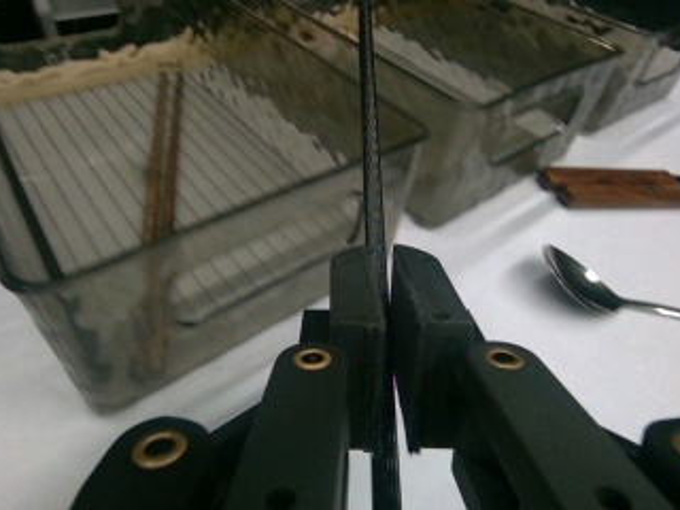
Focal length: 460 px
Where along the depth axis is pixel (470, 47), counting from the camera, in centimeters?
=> 35.9
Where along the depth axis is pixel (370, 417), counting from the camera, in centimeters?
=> 7.8
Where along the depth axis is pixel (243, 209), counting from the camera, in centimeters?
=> 14.4
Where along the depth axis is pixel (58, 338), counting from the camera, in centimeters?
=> 13.0
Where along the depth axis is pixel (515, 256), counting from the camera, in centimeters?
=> 25.6
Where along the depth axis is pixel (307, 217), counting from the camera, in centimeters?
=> 16.8
